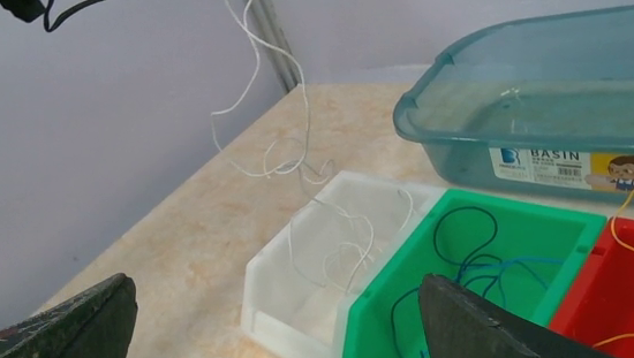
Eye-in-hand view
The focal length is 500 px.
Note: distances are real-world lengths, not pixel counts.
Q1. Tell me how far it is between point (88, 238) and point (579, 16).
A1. 71.5 cm

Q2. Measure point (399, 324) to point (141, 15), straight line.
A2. 63.3 cm

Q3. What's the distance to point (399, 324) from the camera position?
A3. 37.7 cm

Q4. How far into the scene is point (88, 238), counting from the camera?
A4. 73.8 cm

